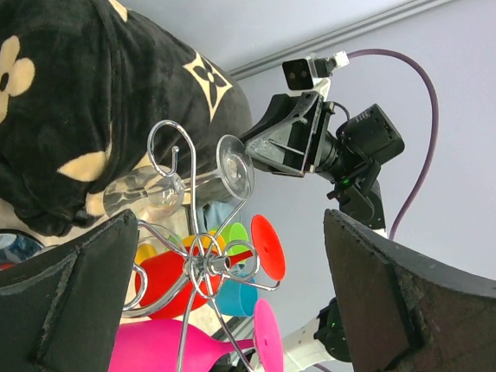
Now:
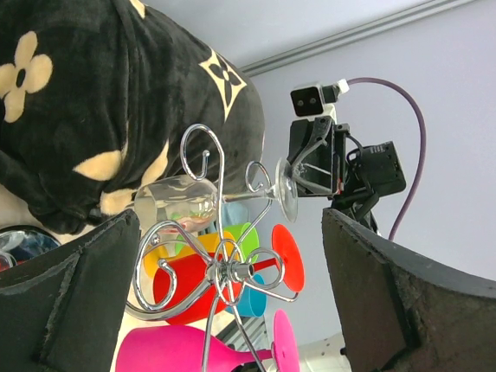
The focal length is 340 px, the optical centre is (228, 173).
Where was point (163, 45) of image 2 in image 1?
[145, 47]
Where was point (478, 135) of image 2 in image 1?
[462, 131]
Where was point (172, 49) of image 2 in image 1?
[155, 51]
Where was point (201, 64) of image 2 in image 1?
[185, 66]
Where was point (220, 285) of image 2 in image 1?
[196, 279]
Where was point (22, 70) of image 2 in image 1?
[6, 74]
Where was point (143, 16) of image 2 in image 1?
[125, 20]
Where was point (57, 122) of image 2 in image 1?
[40, 124]
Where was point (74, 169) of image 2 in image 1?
[58, 170]
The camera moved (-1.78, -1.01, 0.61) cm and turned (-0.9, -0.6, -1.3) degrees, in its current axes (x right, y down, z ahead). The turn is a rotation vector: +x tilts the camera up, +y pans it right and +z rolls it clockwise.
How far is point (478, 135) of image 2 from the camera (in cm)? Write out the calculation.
In image 1: (462, 131)
Lens distortion: small
With the camera's turn undone = (462, 131) rotated by (0.9, 0.6, 1.3) degrees = (469, 131)
Shift in x = 469 - 478 = -9 px, too small to triangulate
Estimated depth: about 78.4 cm
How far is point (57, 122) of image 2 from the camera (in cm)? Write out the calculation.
In image 1: (40, 124)
Lens distortion: small
With the camera's turn undone = (40, 124) rotated by (0.9, 0.6, 1.3) degrees = (45, 115)
Shift in x = 45 - 57 = -12 px
Pixels from centre = 45 - 228 = -183 px
Depth = (focal length * move right - pixels from centre * move ahead) / shift = (340 * (-1.78) - (-183) * 0.61) / (-12) = (-605.2 - (-111.63)) / (-12) = -493.57 / (-12) = 41.1 cm
